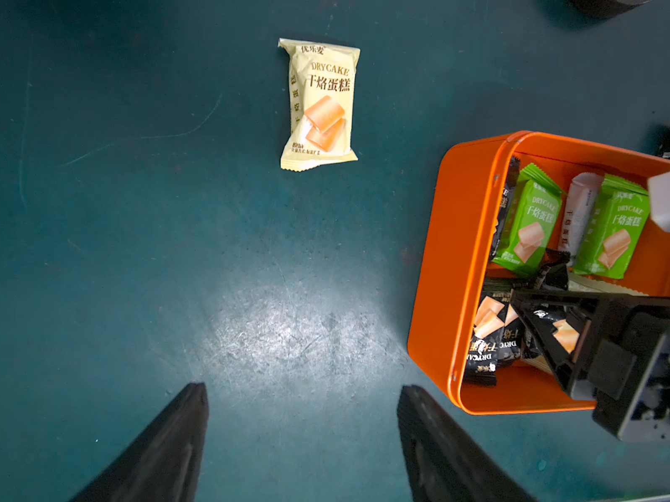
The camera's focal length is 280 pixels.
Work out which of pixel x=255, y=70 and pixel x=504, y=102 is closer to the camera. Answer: Pixel x=255, y=70
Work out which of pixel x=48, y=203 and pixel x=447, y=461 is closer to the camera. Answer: Pixel x=447, y=461
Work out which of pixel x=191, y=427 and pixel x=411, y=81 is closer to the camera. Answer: Pixel x=191, y=427
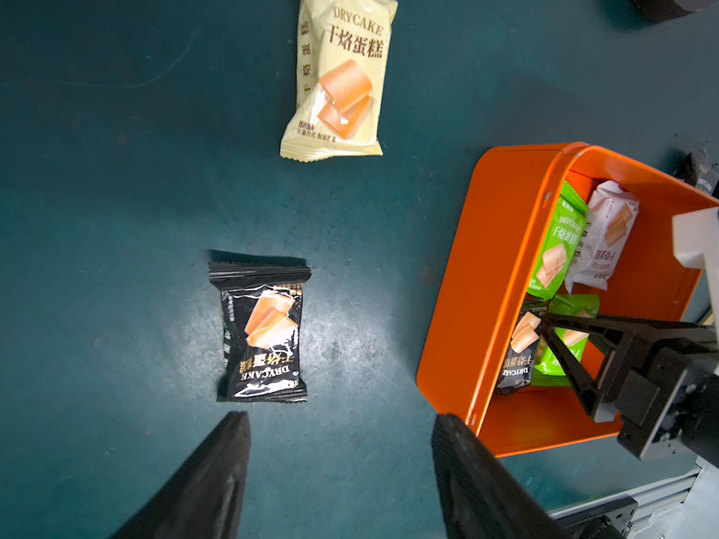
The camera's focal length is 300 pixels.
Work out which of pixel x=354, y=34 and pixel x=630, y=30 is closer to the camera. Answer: Pixel x=354, y=34
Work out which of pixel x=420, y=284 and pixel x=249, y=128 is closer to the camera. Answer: Pixel x=249, y=128
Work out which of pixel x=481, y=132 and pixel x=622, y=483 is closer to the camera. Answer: Pixel x=481, y=132
